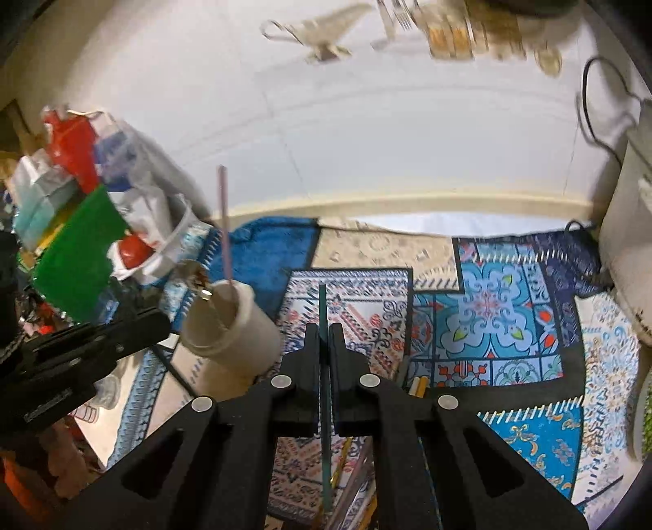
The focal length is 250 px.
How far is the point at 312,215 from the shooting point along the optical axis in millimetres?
409

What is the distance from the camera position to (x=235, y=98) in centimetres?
28.3

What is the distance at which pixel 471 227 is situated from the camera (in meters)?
0.316

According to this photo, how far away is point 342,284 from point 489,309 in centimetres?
19.3

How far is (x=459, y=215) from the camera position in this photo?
32.8cm

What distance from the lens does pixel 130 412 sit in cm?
28.9

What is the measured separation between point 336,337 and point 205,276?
0.660ft

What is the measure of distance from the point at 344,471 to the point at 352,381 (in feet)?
0.634

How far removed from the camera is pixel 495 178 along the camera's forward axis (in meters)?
0.281

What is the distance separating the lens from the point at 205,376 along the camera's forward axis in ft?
0.996

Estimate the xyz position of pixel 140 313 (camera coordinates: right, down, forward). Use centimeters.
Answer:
(-10.9, 2.7, 12.4)

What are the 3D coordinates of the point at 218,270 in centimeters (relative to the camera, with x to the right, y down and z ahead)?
(-18.3, 0.2, 43.4)

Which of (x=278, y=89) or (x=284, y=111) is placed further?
(x=284, y=111)

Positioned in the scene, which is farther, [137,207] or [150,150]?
[150,150]

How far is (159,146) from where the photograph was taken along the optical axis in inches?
14.36

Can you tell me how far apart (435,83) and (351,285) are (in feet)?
0.930

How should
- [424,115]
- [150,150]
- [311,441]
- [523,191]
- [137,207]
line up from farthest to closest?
[150,150] → [137,207] → [523,191] → [424,115] → [311,441]
